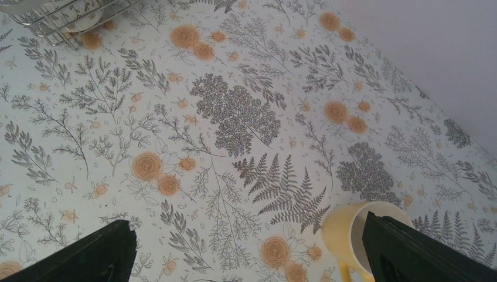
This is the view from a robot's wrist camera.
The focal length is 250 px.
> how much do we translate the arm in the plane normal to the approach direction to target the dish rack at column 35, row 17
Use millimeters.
Go 291 millimeters left and 79 millimeters up.
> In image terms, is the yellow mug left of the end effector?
No.
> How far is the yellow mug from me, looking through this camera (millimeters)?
Roughly 286 millimeters from the viewpoint.
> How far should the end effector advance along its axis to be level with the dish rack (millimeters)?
The dish rack: 287 millimeters.
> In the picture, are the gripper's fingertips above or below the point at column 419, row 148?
The gripper's fingertips appear below the point at column 419, row 148 in the picture.
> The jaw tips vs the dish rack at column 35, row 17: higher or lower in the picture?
The jaw tips are lower in the picture.
